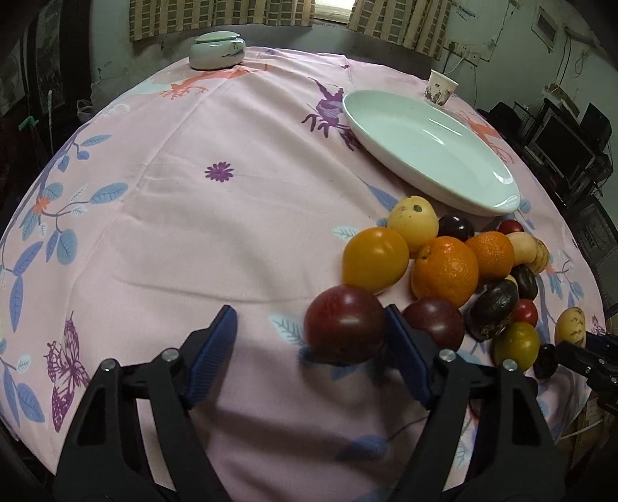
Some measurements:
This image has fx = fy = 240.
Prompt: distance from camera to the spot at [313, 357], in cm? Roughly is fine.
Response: Looks like 11 centimetres.

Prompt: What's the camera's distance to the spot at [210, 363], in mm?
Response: That's 79 millimetres.

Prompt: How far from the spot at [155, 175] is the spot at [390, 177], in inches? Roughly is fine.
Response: My estimate is 8 inches.

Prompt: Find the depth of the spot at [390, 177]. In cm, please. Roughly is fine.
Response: That's 21 centimetres.

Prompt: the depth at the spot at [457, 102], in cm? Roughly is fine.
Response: Maybe 50 centimetres.

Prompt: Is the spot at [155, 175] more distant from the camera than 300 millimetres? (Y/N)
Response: N

